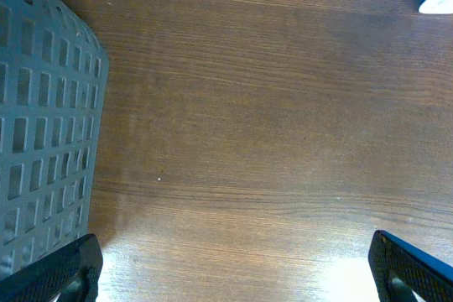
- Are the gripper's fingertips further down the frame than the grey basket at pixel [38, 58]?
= yes
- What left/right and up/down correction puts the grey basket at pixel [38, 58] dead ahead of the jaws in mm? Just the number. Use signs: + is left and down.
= [+158, -45]
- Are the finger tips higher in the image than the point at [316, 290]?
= yes
